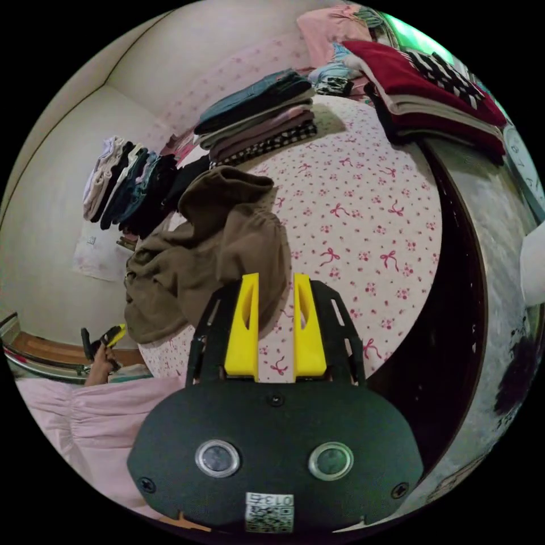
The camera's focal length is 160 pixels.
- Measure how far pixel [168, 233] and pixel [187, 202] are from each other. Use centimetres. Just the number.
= 21.2
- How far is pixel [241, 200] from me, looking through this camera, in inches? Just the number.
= 12.3
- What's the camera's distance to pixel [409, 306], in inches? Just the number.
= 6.5
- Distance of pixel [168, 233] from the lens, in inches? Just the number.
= 16.8
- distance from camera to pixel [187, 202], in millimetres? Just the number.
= 280
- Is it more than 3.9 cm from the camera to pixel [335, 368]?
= yes
